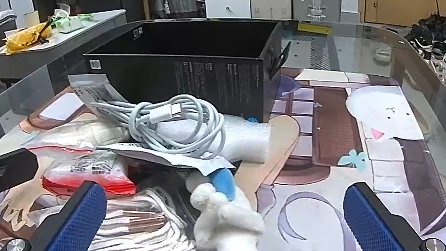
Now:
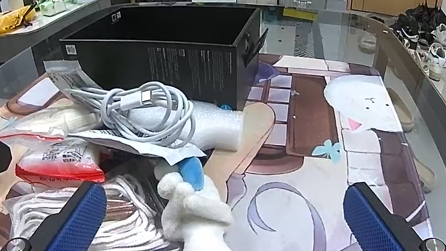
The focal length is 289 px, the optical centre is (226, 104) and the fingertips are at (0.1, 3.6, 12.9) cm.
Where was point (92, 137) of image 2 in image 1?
[121, 149]
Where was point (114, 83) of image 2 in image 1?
[141, 97]
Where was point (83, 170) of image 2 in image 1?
[113, 183]
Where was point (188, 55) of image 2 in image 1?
[214, 68]
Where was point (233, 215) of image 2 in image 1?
[265, 224]
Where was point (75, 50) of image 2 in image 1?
[99, 64]
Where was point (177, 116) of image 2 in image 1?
[208, 128]
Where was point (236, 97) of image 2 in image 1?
[262, 109]
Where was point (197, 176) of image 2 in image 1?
[229, 186]
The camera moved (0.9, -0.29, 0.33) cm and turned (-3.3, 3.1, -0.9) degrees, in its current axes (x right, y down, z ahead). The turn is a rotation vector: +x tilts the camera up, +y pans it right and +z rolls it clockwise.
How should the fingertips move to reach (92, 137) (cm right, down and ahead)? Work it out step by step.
Match in image 1: (121, 149)
Lens distortion: too large to triangulate
Estimated depth ≈ 16.5 cm
Right of the camera ≈ -8.3 cm
Down from the camera ≈ 2.0 cm
Offset = (right, down, depth) - fingertips = (-8.3, 2.0, 16.5) - (0.1, 3.6, 12.9) = (-8.4, -1.6, 3.6) cm
If I closed now, would that point be between the fingertips? no
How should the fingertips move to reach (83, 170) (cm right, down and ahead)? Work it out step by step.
Match in image 1: (113, 183)
Lens distortion: too large to triangulate
Estimated depth ≈ 15.7 cm
Right of the camera ≈ -8.7 cm
Down from the camera ≈ 4.0 cm
Offset = (right, down, depth) - fingertips = (-8.7, 4.0, 15.7) - (0.1, 3.6, 12.9) = (-8.8, 0.4, 2.8) cm
If I closed now, would that point be between the fingertips? no
